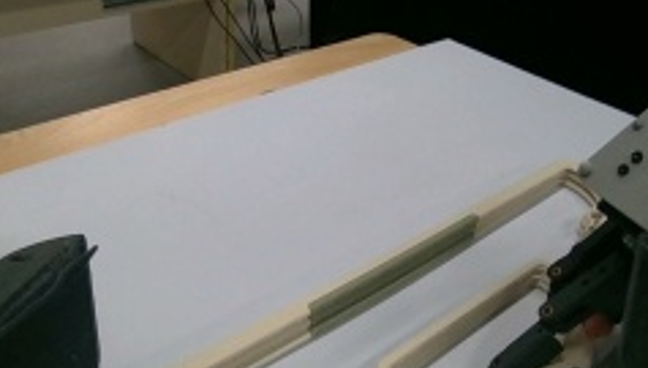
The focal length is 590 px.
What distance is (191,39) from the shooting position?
6.245ft

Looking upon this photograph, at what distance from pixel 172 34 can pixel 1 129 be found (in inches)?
25.13

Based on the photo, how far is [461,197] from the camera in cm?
45.7

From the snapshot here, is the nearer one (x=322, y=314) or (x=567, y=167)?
(x=322, y=314)

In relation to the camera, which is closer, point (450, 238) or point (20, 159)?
point (450, 238)

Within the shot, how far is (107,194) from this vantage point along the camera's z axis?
41.6cm

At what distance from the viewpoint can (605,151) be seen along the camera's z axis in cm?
26.3

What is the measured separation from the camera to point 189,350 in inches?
12.15

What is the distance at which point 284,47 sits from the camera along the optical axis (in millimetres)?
2066

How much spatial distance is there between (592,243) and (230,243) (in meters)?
0.214

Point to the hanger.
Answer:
(374,290)

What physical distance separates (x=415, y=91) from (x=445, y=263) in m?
0.264

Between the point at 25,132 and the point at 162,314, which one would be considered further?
the point at 25,132

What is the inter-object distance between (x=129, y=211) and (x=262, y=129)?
6.02 inches

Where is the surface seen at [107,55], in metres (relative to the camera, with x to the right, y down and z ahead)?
(-0.758, -0.446, 2.063)

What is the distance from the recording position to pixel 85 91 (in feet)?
6.013

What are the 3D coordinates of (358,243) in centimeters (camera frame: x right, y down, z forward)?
(2.2, 4.1, 39.8)

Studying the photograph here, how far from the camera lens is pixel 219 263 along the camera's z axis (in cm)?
36.9
